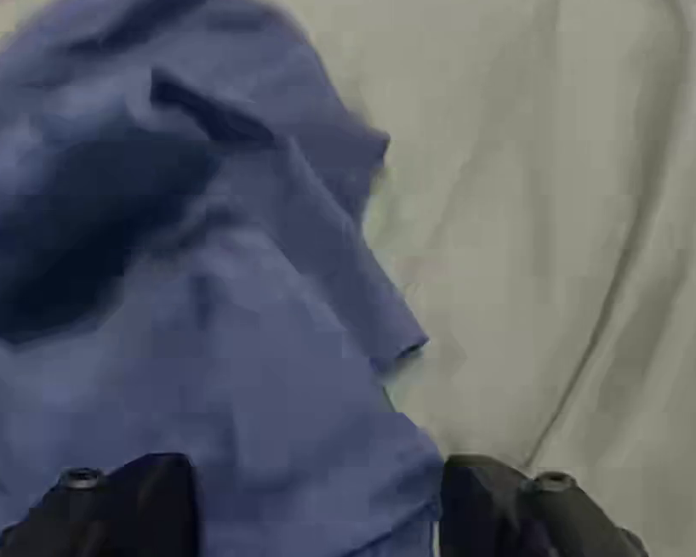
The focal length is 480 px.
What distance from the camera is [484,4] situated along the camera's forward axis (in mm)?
175

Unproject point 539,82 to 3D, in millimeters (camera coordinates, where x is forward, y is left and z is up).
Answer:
(140, -63, 62)

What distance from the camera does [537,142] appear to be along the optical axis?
12.7 cm

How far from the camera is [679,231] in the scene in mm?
103

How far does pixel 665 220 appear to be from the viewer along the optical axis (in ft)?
0.344

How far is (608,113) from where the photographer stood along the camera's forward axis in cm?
12.8

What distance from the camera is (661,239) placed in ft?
0.339

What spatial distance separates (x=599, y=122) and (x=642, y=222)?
3.7 centimetres

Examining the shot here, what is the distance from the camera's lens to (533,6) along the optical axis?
17.0 cm

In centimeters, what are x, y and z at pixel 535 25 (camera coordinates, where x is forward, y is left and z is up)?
(16.1, -7.4, 9.6)

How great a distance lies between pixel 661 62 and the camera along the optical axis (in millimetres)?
138

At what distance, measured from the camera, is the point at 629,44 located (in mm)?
146

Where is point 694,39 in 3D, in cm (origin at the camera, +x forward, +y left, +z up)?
(14.3, -13.8, 9.0)
